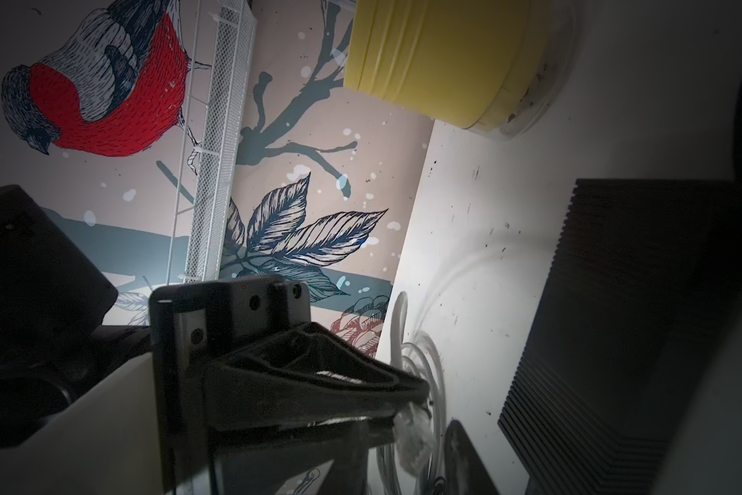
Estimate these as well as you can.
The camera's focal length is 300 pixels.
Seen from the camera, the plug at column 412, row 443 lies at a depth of 4 in.
